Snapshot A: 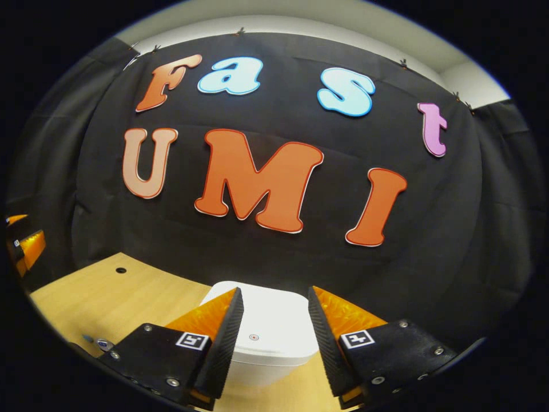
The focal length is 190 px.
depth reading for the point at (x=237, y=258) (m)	0.591
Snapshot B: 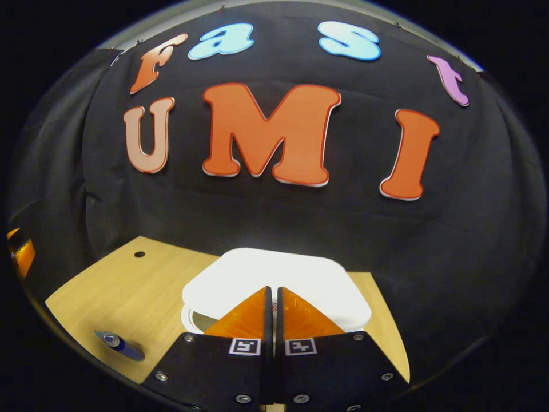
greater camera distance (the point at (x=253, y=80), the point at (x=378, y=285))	point at (x=378, y=285)
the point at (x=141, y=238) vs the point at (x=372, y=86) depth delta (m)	0.391
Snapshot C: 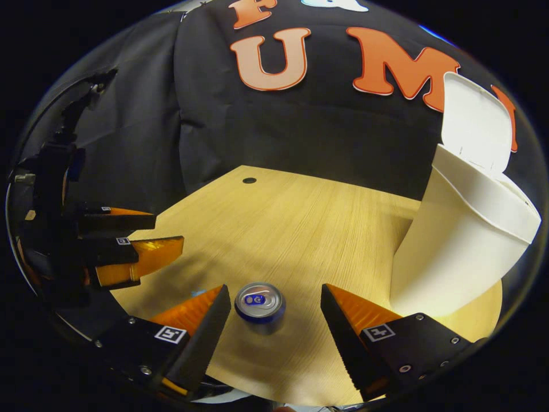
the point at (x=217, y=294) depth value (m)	0.126
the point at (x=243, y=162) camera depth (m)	0.833
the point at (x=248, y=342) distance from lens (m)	0.200
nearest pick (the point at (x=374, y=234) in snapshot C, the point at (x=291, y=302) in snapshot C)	point at (x=291, y=302) in snapshot C
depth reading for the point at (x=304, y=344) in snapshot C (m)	0.196
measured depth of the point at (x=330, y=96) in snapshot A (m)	0.443
